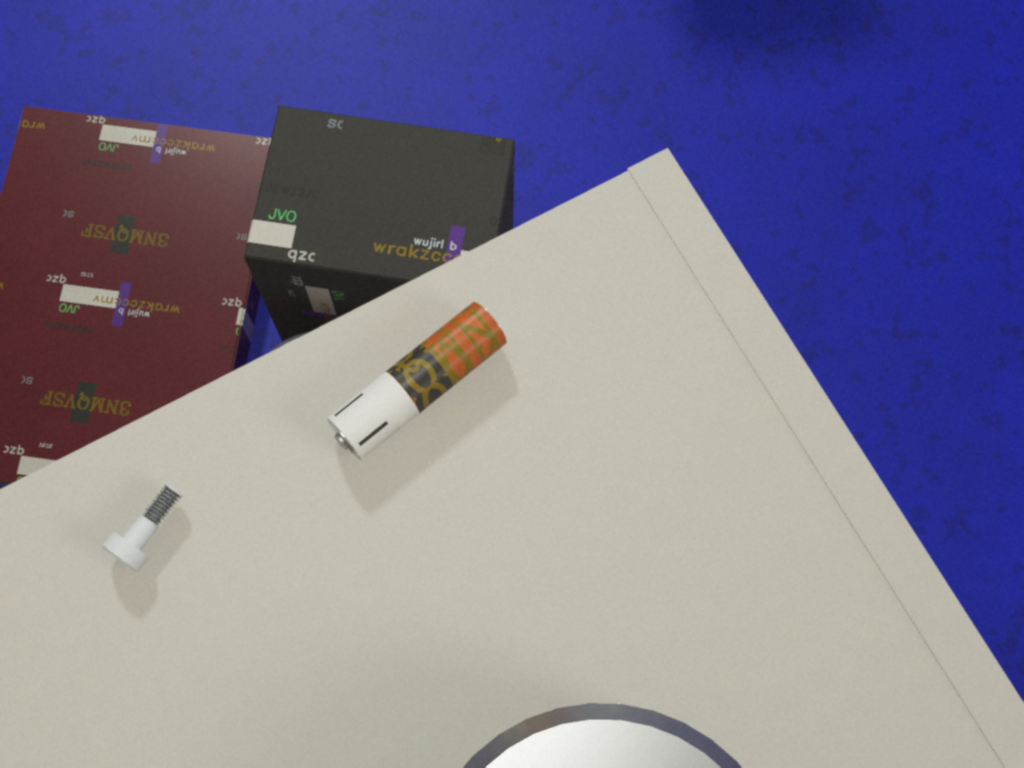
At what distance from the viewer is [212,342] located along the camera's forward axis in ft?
2.267

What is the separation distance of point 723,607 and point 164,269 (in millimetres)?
418

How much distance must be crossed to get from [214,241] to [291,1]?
0.156 metres

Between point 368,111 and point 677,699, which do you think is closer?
point 677,699

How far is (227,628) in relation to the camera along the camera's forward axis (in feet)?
1.197

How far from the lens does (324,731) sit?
35.7 centimetres

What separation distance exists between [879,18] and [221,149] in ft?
1.176

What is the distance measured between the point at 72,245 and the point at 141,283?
4.1 centimetres

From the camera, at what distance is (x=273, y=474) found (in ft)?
1.236

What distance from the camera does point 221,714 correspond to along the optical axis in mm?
358

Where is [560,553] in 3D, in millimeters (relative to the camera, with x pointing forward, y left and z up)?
(371, -13, -44)

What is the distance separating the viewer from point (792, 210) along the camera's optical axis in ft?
2.435

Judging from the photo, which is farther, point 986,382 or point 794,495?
point 986,382

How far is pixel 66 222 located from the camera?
709mm

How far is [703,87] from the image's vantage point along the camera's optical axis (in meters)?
0.763

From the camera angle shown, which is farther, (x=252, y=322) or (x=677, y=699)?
(x=252, y=322)

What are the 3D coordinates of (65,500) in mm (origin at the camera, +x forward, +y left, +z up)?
(374, 117, -30)

